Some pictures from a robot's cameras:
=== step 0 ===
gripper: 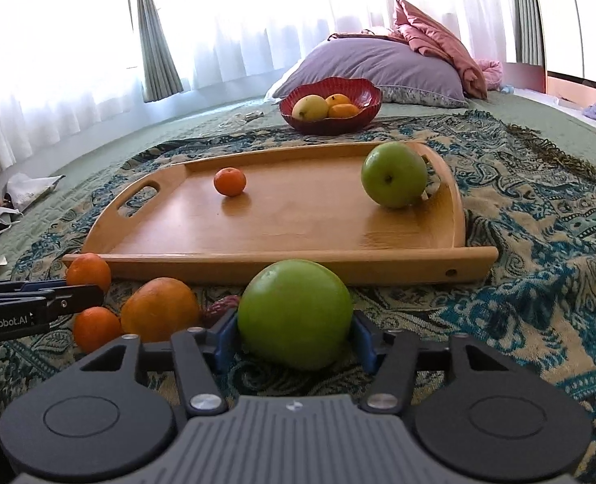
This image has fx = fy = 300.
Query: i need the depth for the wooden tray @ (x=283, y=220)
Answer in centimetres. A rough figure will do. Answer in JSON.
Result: {"estimate_cm": 27}
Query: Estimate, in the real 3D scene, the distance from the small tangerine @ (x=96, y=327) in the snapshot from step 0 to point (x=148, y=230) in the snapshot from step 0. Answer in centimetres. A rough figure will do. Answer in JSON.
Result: {"estimate_cm": 16}
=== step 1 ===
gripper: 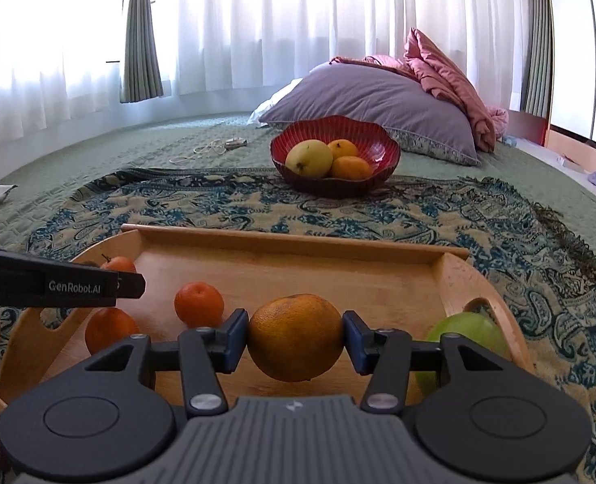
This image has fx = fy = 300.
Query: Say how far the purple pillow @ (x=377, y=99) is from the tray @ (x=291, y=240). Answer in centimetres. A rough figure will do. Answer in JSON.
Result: {"estimate_cm": 67}
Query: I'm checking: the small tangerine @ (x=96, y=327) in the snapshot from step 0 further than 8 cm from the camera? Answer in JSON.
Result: {"estimate": true}
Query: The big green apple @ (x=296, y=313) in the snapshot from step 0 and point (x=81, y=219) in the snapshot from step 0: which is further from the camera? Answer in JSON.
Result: {"estimate": "point (x=81, y=219) in the snapshot from step 0"}
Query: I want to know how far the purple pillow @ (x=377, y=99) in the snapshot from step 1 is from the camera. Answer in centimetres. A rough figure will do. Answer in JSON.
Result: {"estimate_cm": 77}
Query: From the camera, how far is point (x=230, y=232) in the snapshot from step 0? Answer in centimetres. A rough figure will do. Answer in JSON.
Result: {"estimate_cm": 27}
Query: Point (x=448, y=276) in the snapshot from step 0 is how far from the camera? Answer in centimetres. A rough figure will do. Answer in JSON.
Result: {"estimate_cm": 17}
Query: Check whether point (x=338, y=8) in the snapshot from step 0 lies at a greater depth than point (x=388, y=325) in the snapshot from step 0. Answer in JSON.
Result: {"estimate": true}
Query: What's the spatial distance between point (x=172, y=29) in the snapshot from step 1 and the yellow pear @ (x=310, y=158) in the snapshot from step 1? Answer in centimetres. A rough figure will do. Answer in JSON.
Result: {"estimate_cm": 153}
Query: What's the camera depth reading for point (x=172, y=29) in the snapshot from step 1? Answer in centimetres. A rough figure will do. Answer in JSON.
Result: {"estimate_cm": 127}
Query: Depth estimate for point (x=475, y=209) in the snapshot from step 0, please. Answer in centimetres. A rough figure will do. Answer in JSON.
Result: {"estimate_cm": 23}
